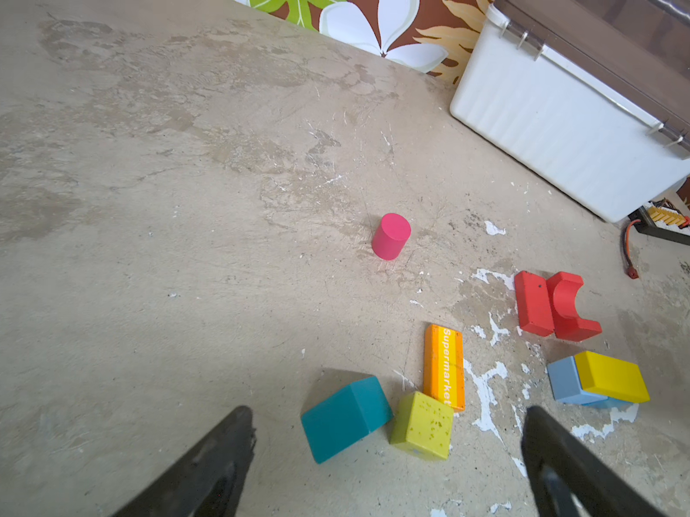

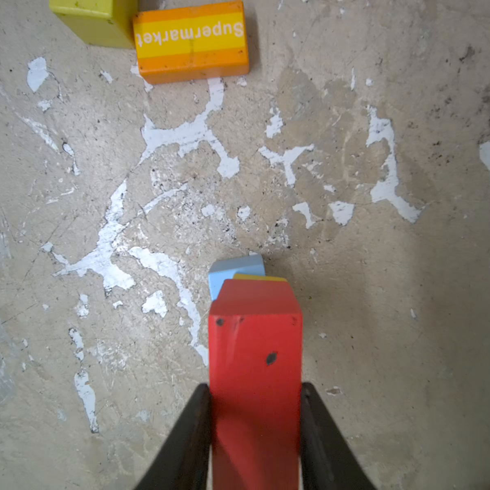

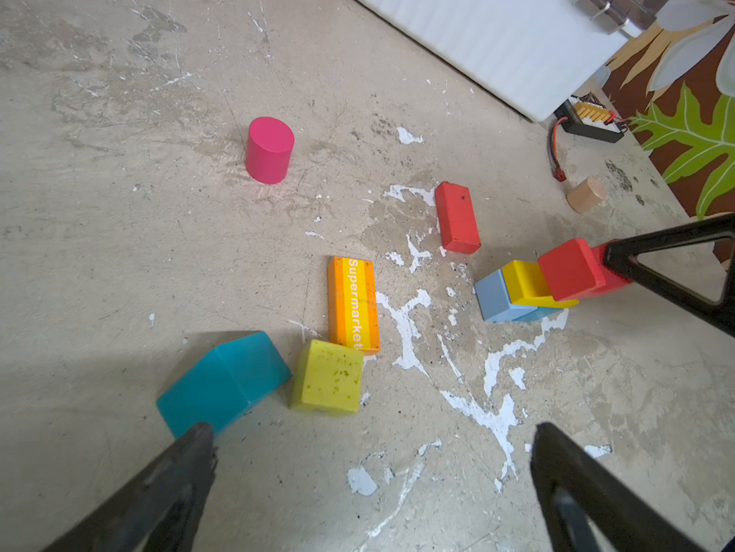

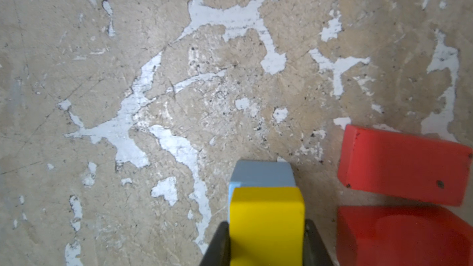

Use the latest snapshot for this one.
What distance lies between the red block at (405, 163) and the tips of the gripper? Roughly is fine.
about 8 cm
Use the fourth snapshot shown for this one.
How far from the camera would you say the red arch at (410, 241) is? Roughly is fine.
about 12 cm
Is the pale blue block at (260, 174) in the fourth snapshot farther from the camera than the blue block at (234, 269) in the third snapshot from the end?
no
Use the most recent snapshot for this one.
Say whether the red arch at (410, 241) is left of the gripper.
no
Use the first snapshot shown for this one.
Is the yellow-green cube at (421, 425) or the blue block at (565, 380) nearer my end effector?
the yellow-green cube
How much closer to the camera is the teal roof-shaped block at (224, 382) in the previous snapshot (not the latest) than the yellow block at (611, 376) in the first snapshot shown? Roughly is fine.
10 cm
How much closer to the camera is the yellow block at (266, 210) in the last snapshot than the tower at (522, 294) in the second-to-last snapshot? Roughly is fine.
15 cm
